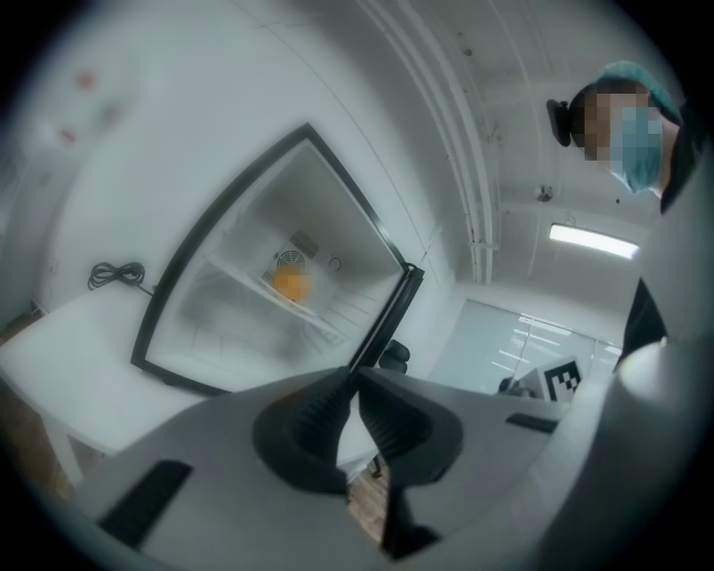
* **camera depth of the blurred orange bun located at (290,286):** 34.8 centimeters
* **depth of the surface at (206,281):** 32.2 centimeters
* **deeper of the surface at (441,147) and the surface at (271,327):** the surface at (441,147)
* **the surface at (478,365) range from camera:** 224.4 centimeters
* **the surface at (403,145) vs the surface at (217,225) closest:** the surface at (217,225)
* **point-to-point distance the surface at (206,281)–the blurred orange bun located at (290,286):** 21.8 centimeters
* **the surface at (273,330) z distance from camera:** 46.4 centimeters
